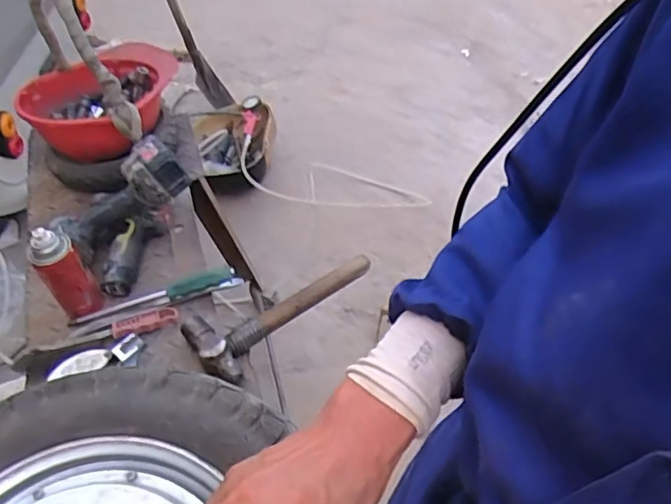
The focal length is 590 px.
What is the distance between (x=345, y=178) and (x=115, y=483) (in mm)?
1862

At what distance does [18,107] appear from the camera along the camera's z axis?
102.9 centimetres

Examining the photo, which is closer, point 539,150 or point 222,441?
point 539,150

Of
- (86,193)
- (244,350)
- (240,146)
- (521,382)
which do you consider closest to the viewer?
(521,382)

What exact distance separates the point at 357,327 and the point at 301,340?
0.187 m

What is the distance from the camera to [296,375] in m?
1.694

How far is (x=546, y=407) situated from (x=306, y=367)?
1.477 m

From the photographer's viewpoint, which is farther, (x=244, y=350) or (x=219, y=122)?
(x=219, y=122)

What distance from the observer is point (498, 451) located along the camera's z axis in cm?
31.3

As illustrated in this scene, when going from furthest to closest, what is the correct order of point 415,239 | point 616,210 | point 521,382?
point 415,239 > point 521,382 > point 616,210

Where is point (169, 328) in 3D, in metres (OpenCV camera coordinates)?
(-0.249, 0.115, 0.885)

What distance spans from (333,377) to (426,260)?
685 millimetres

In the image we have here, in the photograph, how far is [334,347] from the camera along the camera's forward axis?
5.809 feet

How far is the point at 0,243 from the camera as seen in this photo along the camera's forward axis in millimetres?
2127

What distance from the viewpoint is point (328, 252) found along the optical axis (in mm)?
2062

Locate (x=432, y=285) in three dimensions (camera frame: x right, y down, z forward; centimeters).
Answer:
(7.0, 2.5, 42.8)

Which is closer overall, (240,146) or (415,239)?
(415,239)

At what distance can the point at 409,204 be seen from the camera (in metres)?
2.134

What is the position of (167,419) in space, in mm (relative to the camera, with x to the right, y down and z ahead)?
(-129, 128, 451)

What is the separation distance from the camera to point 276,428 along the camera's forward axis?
45.0 cm

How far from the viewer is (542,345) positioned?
28.0 centimetres

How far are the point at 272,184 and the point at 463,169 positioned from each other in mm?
992

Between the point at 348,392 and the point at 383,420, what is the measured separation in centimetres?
3.0
